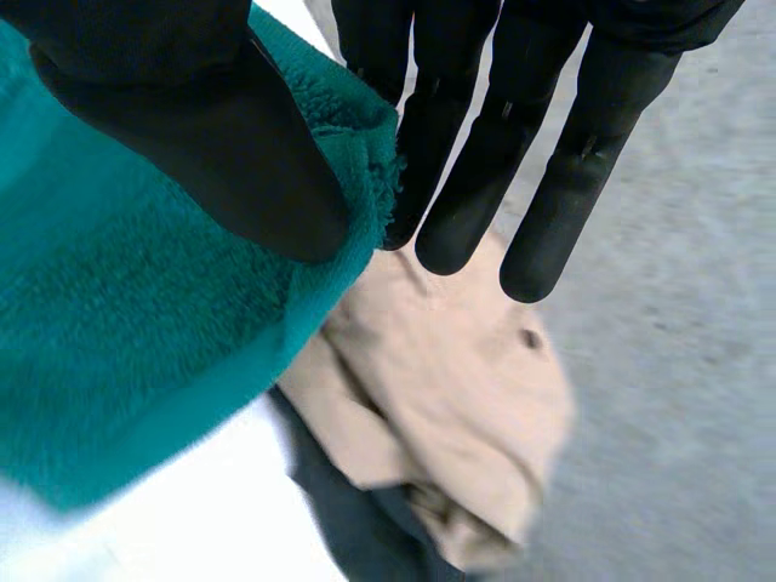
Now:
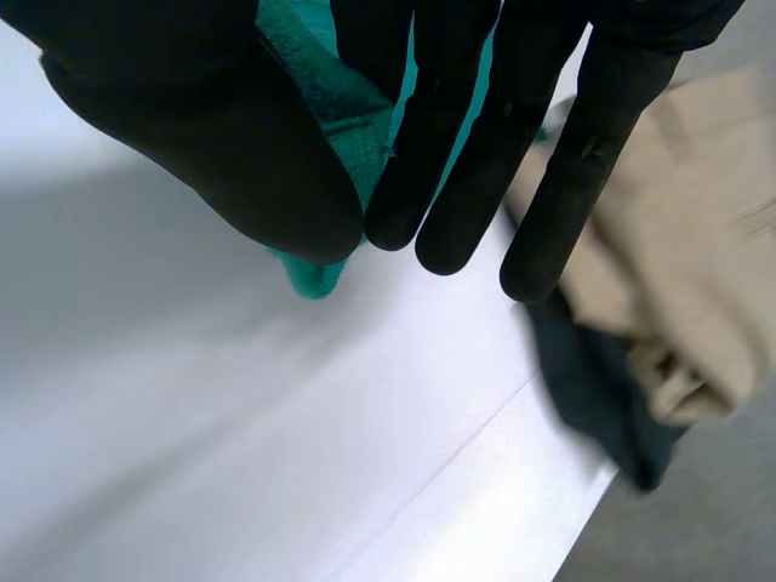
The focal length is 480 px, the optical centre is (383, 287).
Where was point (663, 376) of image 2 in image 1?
[445, 525]
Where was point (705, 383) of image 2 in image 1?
[488, 525]
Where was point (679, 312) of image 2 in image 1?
[442, 457]
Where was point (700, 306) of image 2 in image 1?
[461, 445]
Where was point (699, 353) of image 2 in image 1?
[468, 498]
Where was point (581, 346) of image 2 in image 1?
[363, 505]
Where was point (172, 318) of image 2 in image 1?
out of view
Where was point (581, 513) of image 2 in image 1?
out of view
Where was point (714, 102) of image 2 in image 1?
hidden
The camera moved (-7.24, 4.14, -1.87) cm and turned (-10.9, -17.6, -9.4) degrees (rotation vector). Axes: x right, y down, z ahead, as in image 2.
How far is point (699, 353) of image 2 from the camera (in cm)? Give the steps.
Same point in image 1: (468, 498)
Lens distortion: small
Corrected for the turn = (468, 498) rotated by (10.9, 17.6, 9.4) degrees = (591, 434)
Disparity in x = 591 - 699 = -108 px
Pixels from centre = 591 - 383 = 208 px
Depth = (focal length * move right - pixels from centre * move ahead) / disparity = (480 * (-7.24) - 208 * (-1.87)) / (-108) = (-3475.2 - (-388.96)) / (-108) = -3086.24 / (-108) = 28.6 cm
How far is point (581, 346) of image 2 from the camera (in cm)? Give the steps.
Same point in image 1: (363, 505)
Lens distortion: small
Corrected for the turn = (363, 505) rotated by (10.9, 17.6, 9.4) degrees = (482, 412)
Disparity in x = 482 - 581 = -99 px
Pixels from centre = 482 - 383 = 99 px
Depth = (focal length * move right - pixels from centre * move ahead) / disparity = (480 * (-7.24) - 99 * (-1.87)) / (-99) = (-3475.2 - (-185.13)) / (-99) = -3290.07 / (-99) = 33.2 cm
